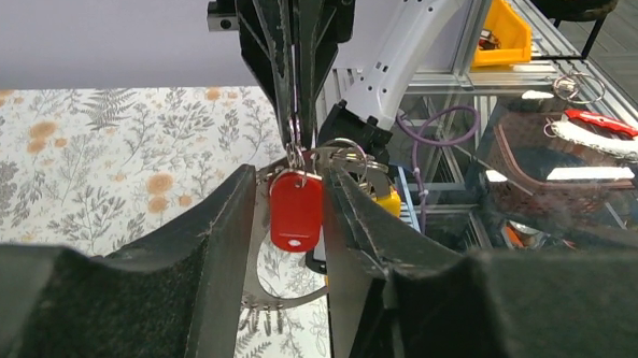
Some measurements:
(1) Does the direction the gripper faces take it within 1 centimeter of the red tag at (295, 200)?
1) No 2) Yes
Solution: 1) No
